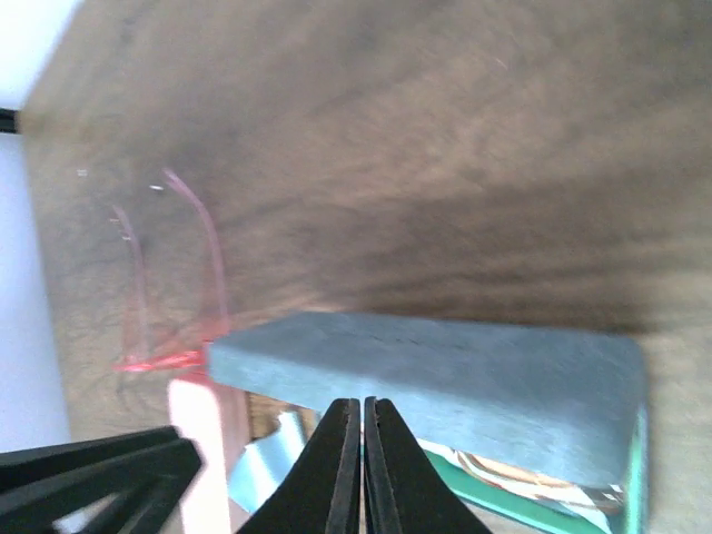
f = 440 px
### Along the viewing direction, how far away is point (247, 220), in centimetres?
30.5

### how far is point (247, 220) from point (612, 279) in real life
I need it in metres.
0.226

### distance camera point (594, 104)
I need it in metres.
0.161

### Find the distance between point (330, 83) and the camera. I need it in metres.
0.243

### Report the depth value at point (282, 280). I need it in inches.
11.3

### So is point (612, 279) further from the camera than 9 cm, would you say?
yep

